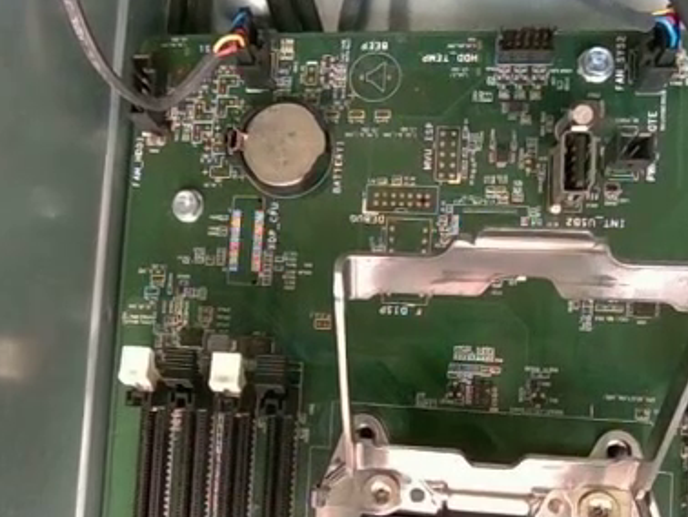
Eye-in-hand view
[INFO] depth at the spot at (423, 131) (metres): 0.173
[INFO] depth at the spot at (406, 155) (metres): 0.172
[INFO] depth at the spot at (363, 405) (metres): 0.162
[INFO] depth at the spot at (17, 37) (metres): 0.138
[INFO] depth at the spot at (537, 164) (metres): 0.168
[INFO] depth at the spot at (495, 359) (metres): 0.161
